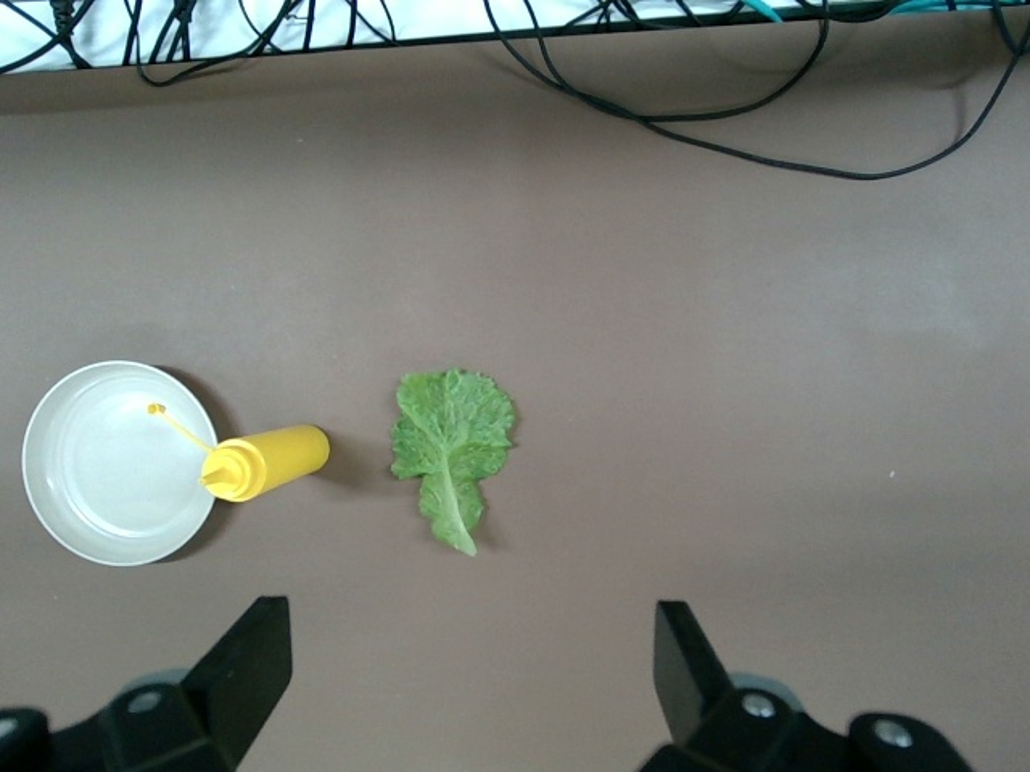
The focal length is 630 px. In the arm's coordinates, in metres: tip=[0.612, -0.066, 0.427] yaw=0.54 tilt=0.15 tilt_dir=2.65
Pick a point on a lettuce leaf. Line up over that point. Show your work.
Lettuce leaf: pixel (453, 443)
Spot straight below the gripper: (539, 458)
Error right in the picture ≈ -0.079 m
Error up in the picture ≈ 0.017 m
Picture right, in the arm's axes = (cos(yaw), sin(yaw)) = (cos(0.54), sin(0.54)) = (0.858, 0.514)
Picture up, in the arm's axes = (-sin(yaw), cos(yaw)) = (-0.514, 0.858)
Move = error right · picture right + error up · picture up = -0.079 · (0.858, 0.514) + 0.017 · (-0.514, 0.858) = (-0.077, -0.026) m
Goal = tip + move = (0.612, -0.066) + (-0.077, -0.026) = (0.535, -0.092) m
Distance to move = √((-0.077)² + (-0.026)²) = 0.081 m
Lined up to begin with (within 0.02 m)? 0.081 ≥ 0.02, so no
